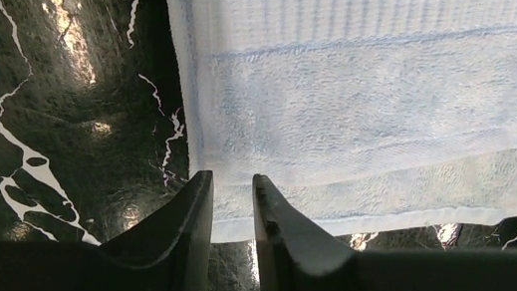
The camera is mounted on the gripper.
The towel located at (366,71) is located 2.7 in from the end effector's fingertips.
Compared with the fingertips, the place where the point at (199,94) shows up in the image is higher.
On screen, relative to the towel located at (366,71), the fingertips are lower.
